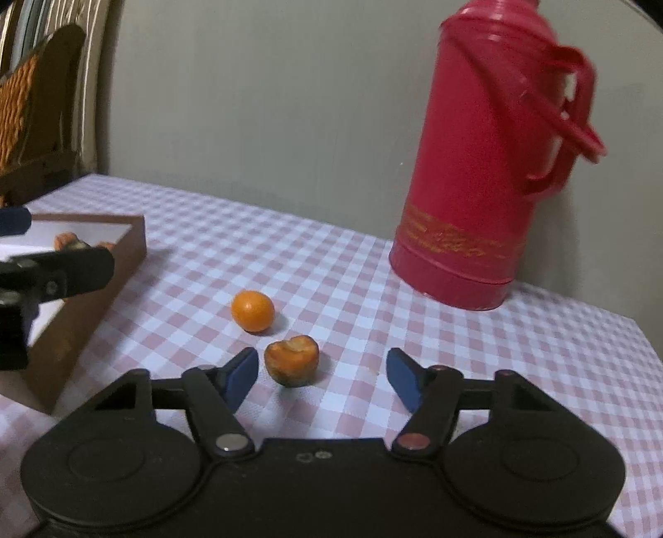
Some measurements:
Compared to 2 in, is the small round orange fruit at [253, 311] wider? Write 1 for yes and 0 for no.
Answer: 0
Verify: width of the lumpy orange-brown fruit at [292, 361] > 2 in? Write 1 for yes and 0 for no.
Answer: 0
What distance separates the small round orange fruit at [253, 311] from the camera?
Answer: 8.6 in.
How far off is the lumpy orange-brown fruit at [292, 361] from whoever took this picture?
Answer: Depth: 7.2 in.
